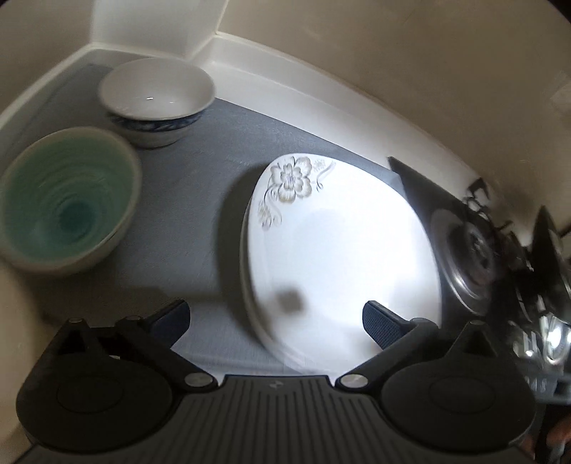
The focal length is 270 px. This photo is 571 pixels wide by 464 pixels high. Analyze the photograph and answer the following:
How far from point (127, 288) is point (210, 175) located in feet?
0.43

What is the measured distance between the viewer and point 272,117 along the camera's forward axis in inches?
13.39

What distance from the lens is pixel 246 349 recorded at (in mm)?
187

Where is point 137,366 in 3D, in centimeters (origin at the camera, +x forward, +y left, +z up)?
(6.1, 3.9, -3.5)

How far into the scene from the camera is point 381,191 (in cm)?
27.4

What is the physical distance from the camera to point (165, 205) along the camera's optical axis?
21.6cm

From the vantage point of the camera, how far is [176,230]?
21.0cm

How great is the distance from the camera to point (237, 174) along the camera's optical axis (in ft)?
0.86

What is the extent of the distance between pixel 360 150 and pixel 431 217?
16.4cm

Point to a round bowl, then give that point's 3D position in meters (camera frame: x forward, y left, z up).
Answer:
(68, 203), at (0.169, 0.172, 0.030)

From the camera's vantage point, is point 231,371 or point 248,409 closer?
point 248,409

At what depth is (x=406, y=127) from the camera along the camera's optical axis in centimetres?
45.0

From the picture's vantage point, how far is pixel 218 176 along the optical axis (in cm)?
25.3

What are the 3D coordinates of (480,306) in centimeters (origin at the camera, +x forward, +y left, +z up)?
(34.4, -34.5, -11.2)

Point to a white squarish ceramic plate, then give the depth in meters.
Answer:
[343, 250], 0.257 meters

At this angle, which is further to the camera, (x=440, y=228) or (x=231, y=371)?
(x=440, y=228)

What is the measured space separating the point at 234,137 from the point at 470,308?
1.378 ft

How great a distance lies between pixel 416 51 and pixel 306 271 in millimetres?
421

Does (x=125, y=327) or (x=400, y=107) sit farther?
(x=400, y=107)
